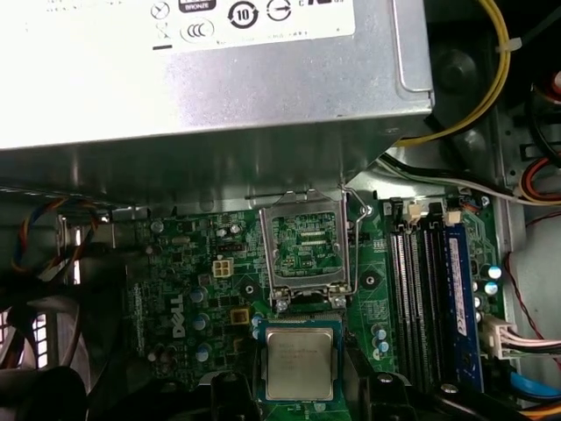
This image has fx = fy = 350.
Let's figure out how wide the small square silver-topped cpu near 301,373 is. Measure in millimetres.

Approximately 28 millimetres

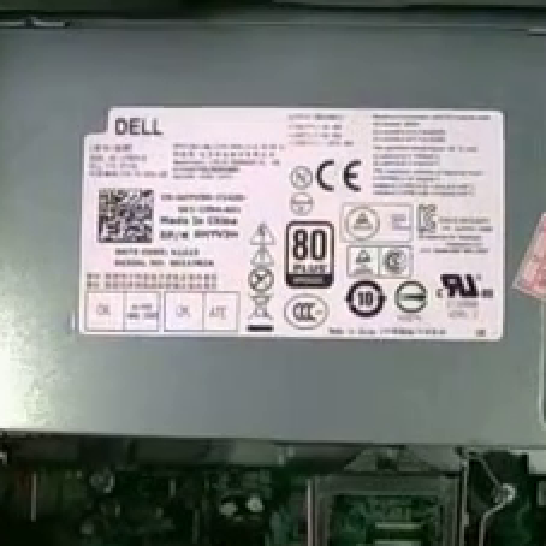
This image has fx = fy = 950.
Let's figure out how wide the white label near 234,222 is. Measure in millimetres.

Approximately 42 millimetres

